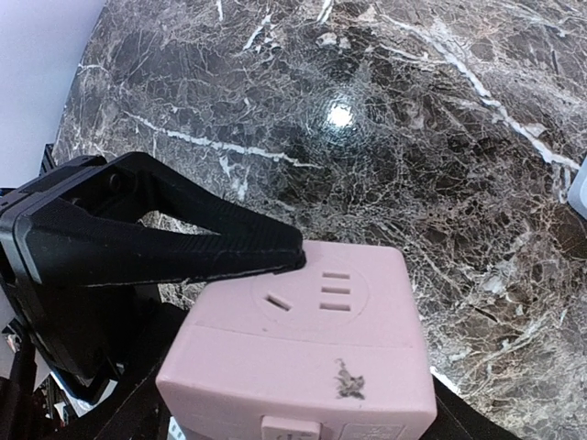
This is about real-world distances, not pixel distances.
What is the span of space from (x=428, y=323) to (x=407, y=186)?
0.087 metres

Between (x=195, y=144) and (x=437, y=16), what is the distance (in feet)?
0.741

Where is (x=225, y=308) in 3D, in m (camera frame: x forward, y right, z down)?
(0.072, -0.014, 0.021)

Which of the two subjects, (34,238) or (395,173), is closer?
(34,238)

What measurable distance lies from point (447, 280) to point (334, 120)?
128 mm

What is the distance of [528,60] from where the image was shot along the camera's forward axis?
13.6cm

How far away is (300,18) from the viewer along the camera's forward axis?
0.710 ft

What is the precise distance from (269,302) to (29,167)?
2.377 feet

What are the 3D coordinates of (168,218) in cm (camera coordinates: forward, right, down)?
(29.8, -11.6, -0.2)

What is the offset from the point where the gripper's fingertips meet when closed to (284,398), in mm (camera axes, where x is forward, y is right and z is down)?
(-41, 0, -19)

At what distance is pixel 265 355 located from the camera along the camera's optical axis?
0.061 meters

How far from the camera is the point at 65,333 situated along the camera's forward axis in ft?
0.286

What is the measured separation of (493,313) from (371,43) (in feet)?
0.637

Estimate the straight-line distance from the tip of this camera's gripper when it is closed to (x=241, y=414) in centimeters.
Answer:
4.1

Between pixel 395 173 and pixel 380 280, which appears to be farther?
pixel 395 173

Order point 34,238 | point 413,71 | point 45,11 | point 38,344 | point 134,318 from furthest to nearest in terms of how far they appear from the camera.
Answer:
point 45,11
point 413,71
point 134,318
point 38,344
point 34,238

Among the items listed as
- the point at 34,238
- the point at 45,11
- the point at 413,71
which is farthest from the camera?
the point at 45,11

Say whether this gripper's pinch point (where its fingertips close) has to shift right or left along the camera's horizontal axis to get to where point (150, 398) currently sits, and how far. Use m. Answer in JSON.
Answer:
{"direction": "left", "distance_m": 0.039}

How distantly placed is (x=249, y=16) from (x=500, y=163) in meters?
0.235

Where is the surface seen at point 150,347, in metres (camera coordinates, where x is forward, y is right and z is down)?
(0.133, -0.064, 0.061)

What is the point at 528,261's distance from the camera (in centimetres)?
14.5

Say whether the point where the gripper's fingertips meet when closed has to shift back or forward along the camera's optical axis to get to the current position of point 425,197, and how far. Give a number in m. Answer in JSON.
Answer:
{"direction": "forward", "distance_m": 0.084}

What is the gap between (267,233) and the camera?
8.7cm

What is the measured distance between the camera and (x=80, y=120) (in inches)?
16.79

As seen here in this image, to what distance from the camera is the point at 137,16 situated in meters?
0.344

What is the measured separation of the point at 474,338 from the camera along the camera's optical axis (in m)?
0.161

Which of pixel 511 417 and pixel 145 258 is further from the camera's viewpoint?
pixel 511 417
